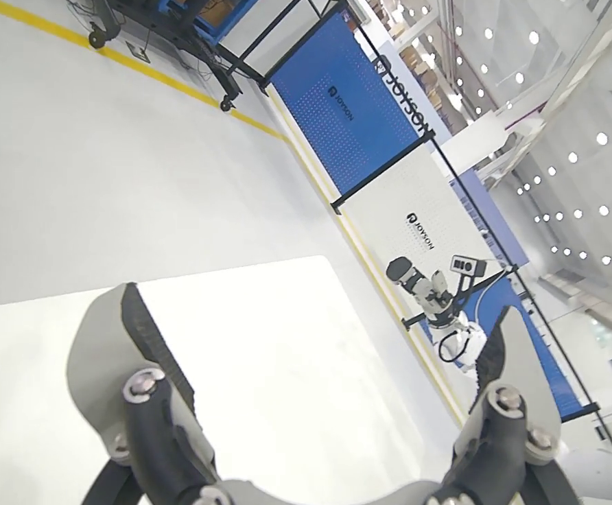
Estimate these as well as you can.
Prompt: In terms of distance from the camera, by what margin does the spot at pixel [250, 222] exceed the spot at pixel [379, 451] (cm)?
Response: Roughly 138.7 cm

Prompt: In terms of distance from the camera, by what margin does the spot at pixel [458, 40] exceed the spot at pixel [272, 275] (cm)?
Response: Roughly 530.7 cm

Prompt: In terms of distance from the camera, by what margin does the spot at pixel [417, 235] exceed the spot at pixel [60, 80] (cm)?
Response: Roughly 170.7 cm

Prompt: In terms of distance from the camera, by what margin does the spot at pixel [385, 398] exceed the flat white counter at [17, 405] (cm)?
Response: Roughly 52.6 cm

